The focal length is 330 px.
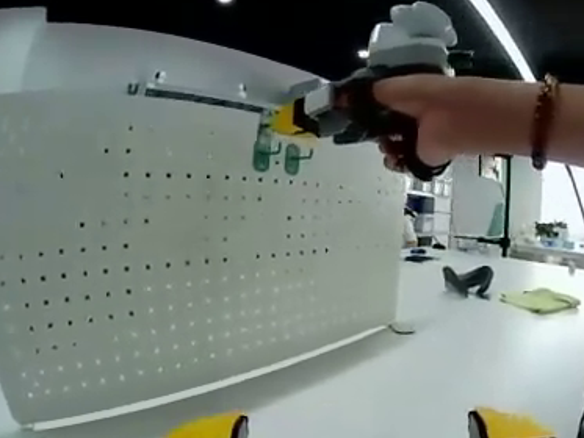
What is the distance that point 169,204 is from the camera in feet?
1.220

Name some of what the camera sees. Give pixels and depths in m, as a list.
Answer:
- table [360, 394]: 0.393 m

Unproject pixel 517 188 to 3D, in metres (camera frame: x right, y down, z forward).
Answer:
(3.672, -0.620, 4.557)

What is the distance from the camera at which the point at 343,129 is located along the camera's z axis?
28.2 centimetres

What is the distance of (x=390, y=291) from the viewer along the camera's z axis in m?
0.653

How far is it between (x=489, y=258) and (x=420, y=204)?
2.709 meters

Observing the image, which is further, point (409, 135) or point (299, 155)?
point (299, 155)

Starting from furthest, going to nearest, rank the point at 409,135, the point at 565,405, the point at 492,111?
1. the point at 565,405
2. the point at 409,135
3. the point at 492,111

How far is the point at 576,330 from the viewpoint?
529mm

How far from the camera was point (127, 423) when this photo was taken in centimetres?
30.6

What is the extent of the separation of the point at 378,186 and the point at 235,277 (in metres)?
0.321

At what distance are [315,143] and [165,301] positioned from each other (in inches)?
12.27

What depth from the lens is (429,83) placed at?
0.675 feet

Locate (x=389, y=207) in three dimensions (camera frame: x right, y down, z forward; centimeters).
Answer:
(18.8, -2.5, 62.8)

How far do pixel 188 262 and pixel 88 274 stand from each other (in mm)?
127

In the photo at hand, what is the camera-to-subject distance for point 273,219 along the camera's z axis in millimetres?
463

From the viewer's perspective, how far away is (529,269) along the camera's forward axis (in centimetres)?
132.2

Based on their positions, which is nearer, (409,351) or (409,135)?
(409,135)
